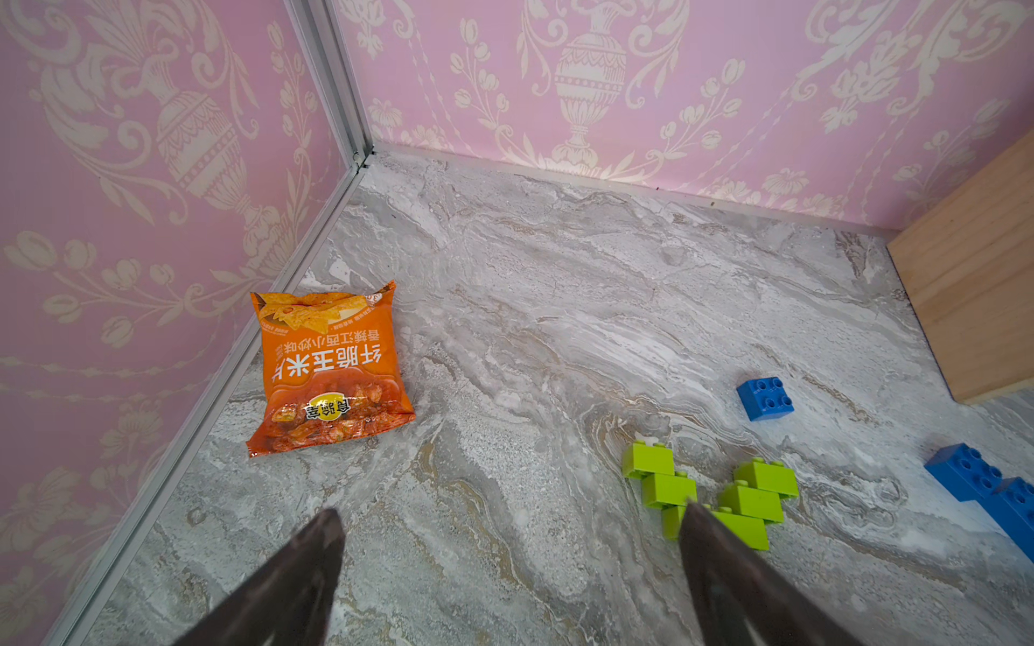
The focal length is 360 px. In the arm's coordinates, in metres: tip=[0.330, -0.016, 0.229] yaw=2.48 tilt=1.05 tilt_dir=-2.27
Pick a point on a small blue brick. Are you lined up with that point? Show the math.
Small blue brick: at (762, 395)
Where the gripper would land if lowered vertically: (494, 555)
Gap right in the picture ≈ 0.243 m
Gap up in the picture ≈ 0.116 m
Picture right, in the arm's axes = (cos(yaw), sin(yaw)) = (cos(2.48), sin(2.48)) = (-0.789, 0.614)
Picture up, in the arm's axes = (-sin(yaw), cos(yaw)) = (-0.614, -0.789)
Move = gap right × picture right + gap up × picture up = 0.243 × (-0.789, 0.614) + 0.116 × (-0.614, -0.789) = (-0.263, 0.058) m
New position = tip + move = (0.330, -0.016) + (-0.263, 0.058) = (0.067, 0.042) m
Length of the move = √((-0.263)² + 0.058²) = 0.269 m
Lined up (within 0.02 m)? 0.269 ≥ 0.02, so no
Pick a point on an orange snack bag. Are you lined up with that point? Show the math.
Orange snack bag: at (335, 393)
Where the gripper would land if lowered vertically: (494, 555)
Gap right in the picture ≈ -0.132 m
Gap up in the picture ≈ 0.105 m
Picture right, in the arm's axes = (cos(yaw), sin(yaw)) = (cos(2.48), sin(2.48)) = (-0.789, 0.614)
Picture up, in the arm's axes = (-sin(yaw), cos(yaw)) = (-0.614, -0.789)
Move = gap right × picture right + gap up × picture up = -0.132 × (-0.789, 0.614) + 0.105 × (-0.614, -0.789) = (0.040, -0.164) m
New position = tip + move = (0.330, -0.016) + (0.040, -0.164) = (0.370, -0.180) m
Length of the move = √(0.040² + (-0.164)²) = 0.169 m
Lined up (within 0.02 m)? 0.169 ≥ 0.02, so no
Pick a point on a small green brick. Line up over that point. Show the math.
Small green brick: at (755, 503)
Where the gripper would land if lowered vertically: (494, 555)
Gap right in the picture ≈ 0.197 m
Gap up in the picture ≈ 0.030 m
Picture right, in the arm's axes = (cos(yaw), sin(yaw)) = (cos(2.48), sin(2.48)) = (-0.789, 0.614)
Picture up, in the arm's axes = (-sin(yaw), cos(yaw)) = (-0.614, -0.789)
Move = gap right × picture right + gap up × picture up = 0.197 × (-0.789, 0.614) + 0.030 × (-0.614, -0.789) = (-0.174, 0.097) m
New position = tip + move = (0.330, -0.016) + (-0.174, 0.097) = (0.156, 0.081) m
Length of the move = √((-0.174)² + 0.097²) = 0.199 m
Lined up already (within 0.02 m)? 0.199 ≥ 0.02, so no
